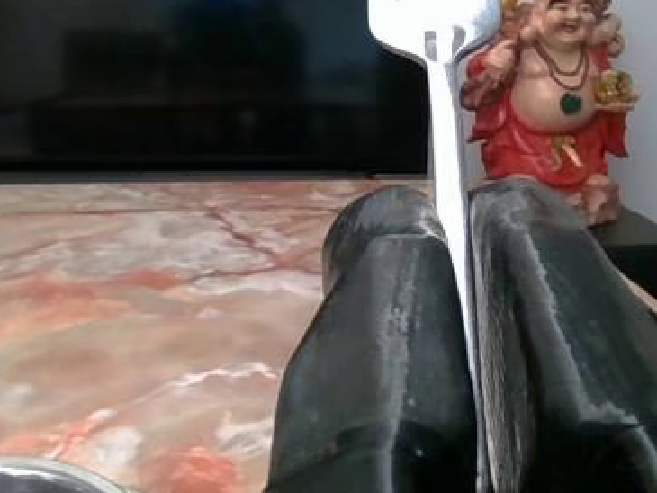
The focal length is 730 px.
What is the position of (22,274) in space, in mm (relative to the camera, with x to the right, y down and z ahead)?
(-264, 25, 630)

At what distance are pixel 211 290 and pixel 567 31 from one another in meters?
0.97

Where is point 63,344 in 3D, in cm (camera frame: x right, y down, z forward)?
(-18.0, 6.7, 49.7)

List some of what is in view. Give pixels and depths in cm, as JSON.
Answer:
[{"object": "fork", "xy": [432, 20], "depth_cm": 12.2}]

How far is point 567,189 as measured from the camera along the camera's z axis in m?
1.34

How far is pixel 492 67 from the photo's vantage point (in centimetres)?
127.5

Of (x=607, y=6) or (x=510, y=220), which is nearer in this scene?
(x=510, y=220)

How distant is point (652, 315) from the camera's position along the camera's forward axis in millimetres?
73

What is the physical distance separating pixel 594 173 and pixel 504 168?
0.17m

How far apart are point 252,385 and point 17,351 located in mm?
169

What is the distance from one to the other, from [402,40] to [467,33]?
11 millimetres

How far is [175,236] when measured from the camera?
28.84 inches

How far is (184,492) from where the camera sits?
1.140 ft

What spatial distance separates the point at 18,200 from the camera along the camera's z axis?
34.81 inches

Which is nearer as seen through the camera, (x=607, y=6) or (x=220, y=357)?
(x=220, y=357)

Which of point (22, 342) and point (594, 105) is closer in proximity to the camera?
point (22, 342)

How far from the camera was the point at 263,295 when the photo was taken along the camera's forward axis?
580mm

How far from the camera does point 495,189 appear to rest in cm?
9.4
